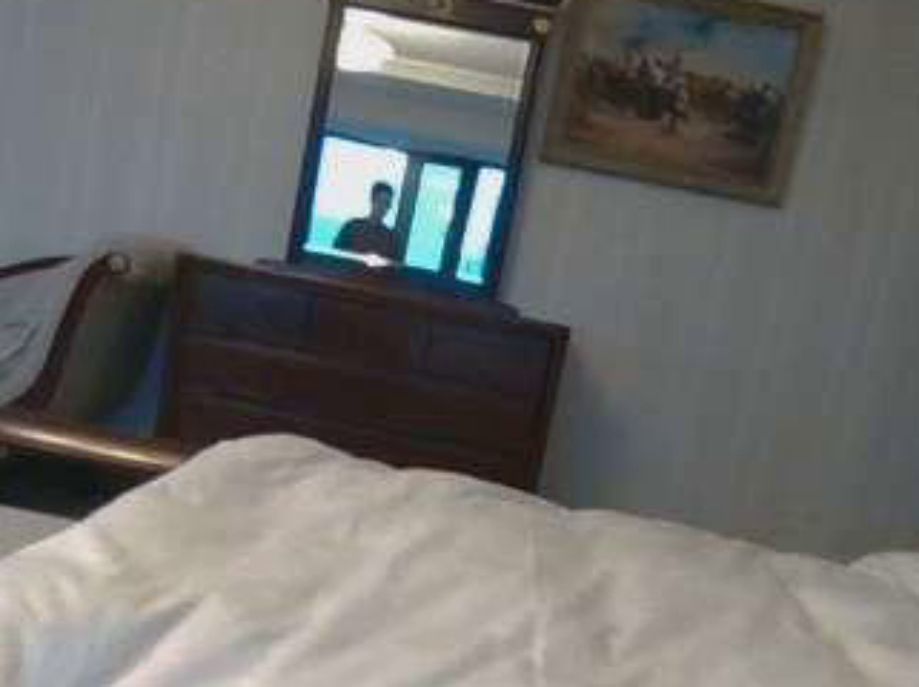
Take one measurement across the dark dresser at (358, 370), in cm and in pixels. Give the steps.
True size ~ 113.6 cm
Opposite edges: (170, 346), (553, 396)
Size in the image = sqrt((553 - 170)**2 + (396 - 346)**2) = 386 px
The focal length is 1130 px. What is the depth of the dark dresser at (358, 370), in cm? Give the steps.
Depth = focal length * true size / size in the image = 1130 * 113.6 / 386 = 332.6 cm
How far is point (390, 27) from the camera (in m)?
3.598
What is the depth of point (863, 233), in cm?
367.6
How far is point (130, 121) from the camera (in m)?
3.699
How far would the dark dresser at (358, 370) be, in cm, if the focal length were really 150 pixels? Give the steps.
Depth = focal length * true size / size in the image = 150 * 113.6 / 386 = 44.1 cm
